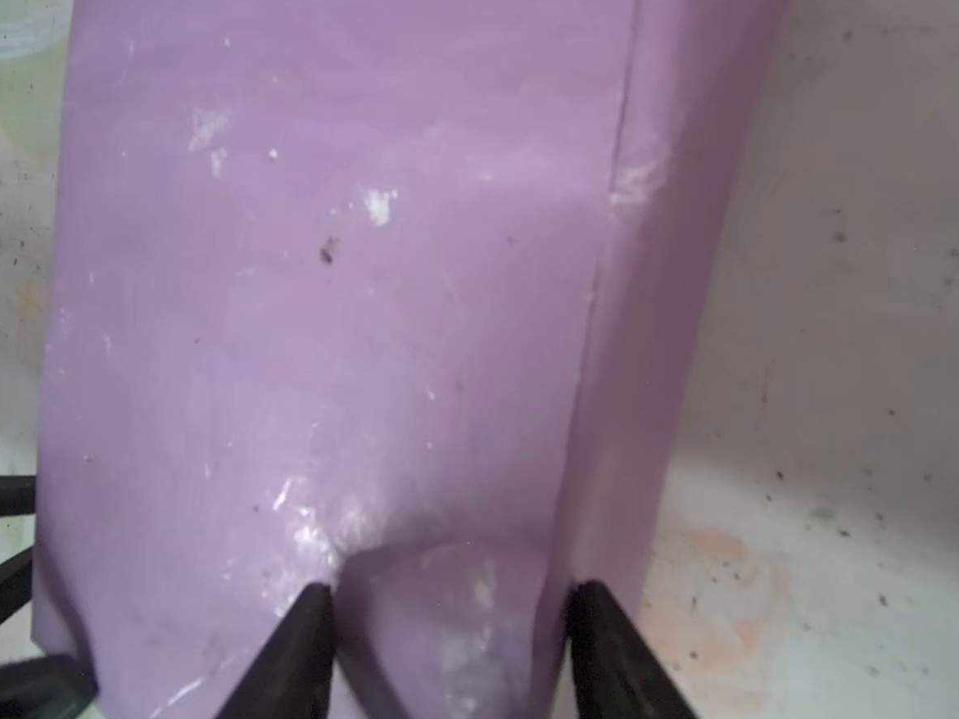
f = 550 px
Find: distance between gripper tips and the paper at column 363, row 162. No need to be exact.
approx. 73 millimetres
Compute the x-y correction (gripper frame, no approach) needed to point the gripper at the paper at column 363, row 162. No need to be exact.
left: 13 millimetres; up: 66 millimetres
